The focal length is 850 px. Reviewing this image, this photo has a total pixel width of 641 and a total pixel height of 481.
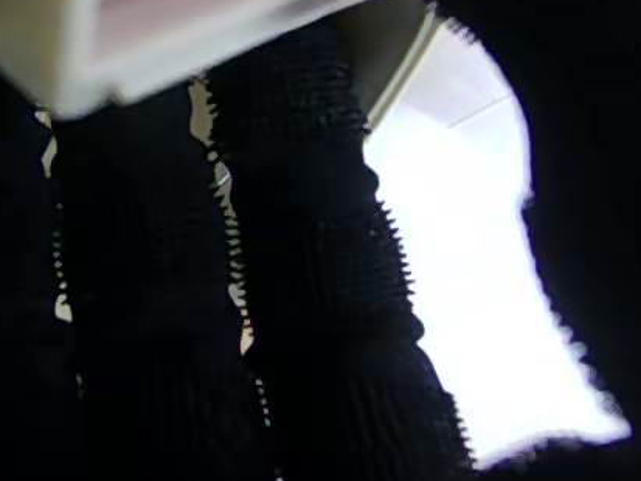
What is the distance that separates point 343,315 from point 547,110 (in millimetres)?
45

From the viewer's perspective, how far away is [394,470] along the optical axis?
99 mm

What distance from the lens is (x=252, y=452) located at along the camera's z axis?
9.7 cm

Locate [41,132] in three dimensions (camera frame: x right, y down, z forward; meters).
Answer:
(-0.033, -0.013, 0.097)

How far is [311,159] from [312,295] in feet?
0.056

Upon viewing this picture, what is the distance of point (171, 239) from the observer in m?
0.099

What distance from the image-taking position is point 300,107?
109 mm

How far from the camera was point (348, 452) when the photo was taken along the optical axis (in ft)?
0.326

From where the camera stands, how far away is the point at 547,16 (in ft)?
0.209

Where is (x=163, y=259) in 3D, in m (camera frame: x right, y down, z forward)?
(-0.018, 0.002, 0.098)

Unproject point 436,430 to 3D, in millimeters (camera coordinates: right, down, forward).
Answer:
(12, 21, 103)

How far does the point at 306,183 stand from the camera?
4.25 inches

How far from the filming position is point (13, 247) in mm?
89

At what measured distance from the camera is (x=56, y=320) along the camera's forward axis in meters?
0.092
